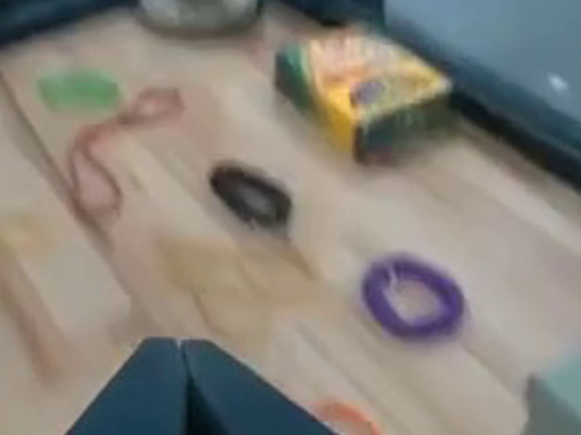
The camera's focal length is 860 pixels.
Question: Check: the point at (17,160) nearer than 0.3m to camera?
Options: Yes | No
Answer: No

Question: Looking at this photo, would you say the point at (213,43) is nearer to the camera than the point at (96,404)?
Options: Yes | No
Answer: No

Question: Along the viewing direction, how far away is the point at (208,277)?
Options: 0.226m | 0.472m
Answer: 0.472m

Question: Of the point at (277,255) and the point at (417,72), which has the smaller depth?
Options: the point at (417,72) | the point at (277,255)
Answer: the point at (277,255)

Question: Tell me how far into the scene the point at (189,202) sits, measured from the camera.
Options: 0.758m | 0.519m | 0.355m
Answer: 0.519m

